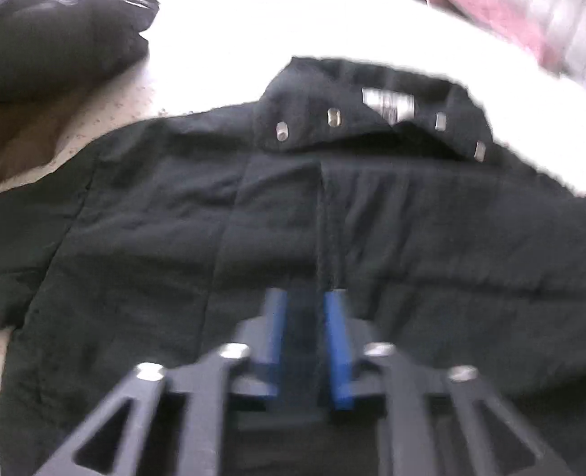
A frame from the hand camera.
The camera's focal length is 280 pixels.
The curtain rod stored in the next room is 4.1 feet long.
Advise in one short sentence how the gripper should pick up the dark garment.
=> Pinch a fold of the fabric gently and lift slowly so it doesn't snag.
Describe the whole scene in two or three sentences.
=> A dark garment with a snap-fastened collar is spread out on a pale surface, filling most of the view. Two gripper fingers with blue tips reach in from the bottom edge. Another dark item is at the upper left, and something pink is at the upper right.
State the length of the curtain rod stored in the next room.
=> 4.1 feet
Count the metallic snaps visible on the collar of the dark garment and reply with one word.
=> Four
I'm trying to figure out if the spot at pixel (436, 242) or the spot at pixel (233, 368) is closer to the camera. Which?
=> The spot at pixel (233, 368).
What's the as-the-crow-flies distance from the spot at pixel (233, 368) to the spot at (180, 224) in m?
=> 0.131 m.
